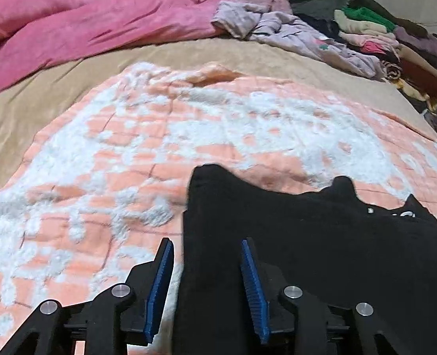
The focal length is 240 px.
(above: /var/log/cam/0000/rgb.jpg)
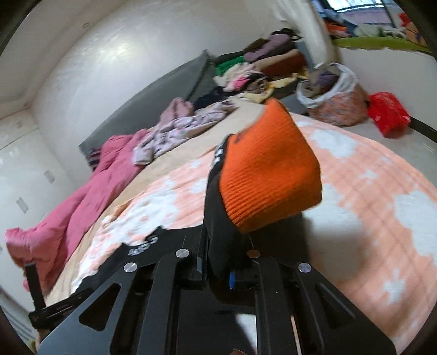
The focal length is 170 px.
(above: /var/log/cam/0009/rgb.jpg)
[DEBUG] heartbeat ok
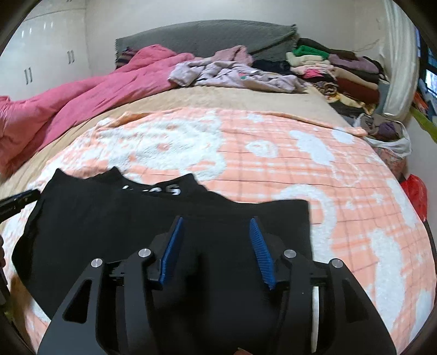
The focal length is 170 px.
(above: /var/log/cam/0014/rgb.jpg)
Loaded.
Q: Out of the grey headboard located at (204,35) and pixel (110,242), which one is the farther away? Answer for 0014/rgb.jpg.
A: The grey headboard located at (204,35).
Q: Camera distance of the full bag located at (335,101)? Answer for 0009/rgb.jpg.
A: 88.4 cm.
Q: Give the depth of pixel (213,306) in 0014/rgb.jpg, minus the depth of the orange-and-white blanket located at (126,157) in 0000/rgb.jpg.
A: -12.5 cm.
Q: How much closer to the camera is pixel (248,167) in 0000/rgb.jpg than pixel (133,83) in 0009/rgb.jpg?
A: 151.6 cm.
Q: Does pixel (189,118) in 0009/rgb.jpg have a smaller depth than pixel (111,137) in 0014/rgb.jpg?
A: No.
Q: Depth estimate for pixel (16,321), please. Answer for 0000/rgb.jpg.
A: 10.2 cm.
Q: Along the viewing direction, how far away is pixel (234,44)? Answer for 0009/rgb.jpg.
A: 164.3 cm.
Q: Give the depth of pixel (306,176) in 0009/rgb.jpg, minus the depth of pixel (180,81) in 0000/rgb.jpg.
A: -29.5 cm.
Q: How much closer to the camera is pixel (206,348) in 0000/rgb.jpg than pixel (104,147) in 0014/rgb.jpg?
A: 23.3 cm.
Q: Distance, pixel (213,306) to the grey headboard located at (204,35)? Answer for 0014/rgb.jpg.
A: 202.4 cm.
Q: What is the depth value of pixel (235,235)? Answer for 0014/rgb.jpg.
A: 16.3 cm.
